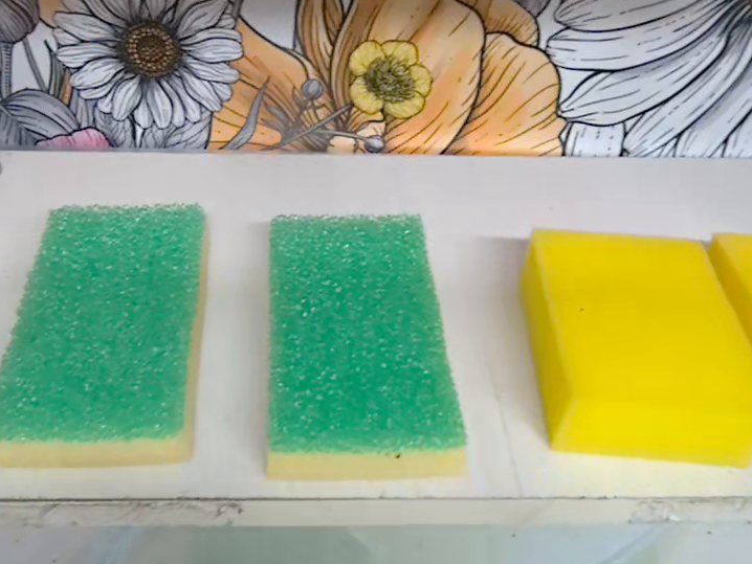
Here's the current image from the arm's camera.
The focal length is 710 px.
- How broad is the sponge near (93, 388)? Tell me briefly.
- 6.8 cm
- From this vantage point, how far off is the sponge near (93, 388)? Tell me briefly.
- The sponge near (93, 388) sits about 24.6 cm away.
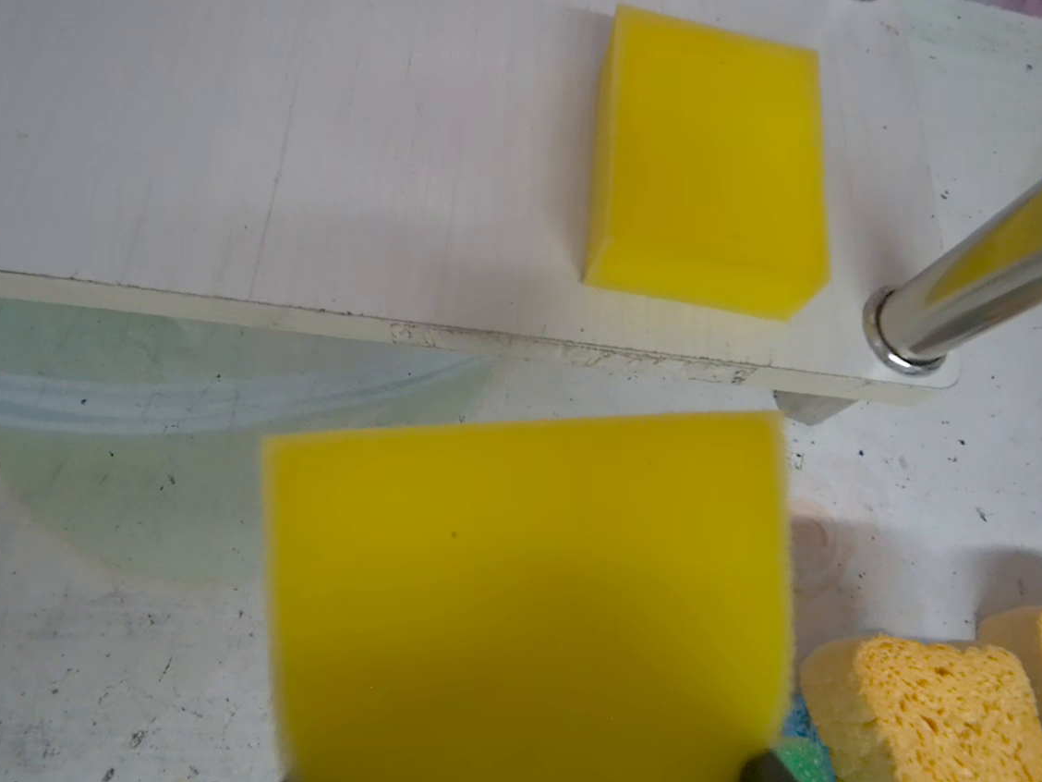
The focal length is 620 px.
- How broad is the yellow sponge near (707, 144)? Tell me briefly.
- 7.3 cm
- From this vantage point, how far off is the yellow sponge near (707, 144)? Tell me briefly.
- The yellow sponge near (707, 144) sits about 19.4 cm away.
